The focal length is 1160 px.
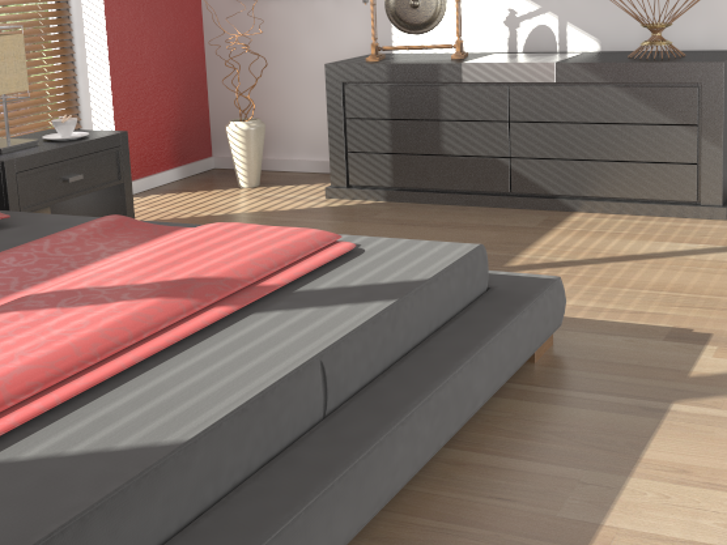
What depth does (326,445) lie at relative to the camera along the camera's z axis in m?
2.13

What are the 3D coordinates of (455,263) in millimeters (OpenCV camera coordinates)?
(226, -24, 2858)

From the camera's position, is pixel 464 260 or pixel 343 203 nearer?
pixel 464 260

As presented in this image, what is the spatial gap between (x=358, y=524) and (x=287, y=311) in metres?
0.58

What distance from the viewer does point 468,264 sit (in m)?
2.92

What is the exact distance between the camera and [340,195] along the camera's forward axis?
5186 mm

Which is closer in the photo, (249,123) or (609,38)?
(609,38)

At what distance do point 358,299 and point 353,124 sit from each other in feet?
8.56

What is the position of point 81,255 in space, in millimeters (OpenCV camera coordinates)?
(-726, -44, 2974)

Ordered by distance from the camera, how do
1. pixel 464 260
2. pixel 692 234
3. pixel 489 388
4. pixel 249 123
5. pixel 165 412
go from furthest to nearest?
1. pixel 249 123
2. pixel 692 234
3. pixel 464 260
4. pixel 489 388
5. pixel 165 412

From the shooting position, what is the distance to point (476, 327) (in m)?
2.75

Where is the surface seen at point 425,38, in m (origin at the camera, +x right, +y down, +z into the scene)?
(0.29, -1.11, 5.44)

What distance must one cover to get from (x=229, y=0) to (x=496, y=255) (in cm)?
247

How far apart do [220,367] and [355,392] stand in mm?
326

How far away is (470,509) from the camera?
2.28 meters

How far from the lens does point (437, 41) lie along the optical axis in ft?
17.8

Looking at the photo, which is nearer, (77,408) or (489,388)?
(77,408)

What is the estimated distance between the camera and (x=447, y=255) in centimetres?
292

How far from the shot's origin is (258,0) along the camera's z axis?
5776 mm

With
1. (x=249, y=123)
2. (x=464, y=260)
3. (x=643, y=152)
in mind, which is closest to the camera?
(x=464, y=260)

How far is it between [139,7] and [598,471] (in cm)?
380

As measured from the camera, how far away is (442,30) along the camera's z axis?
5.39 meters

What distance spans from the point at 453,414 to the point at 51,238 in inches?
50.0
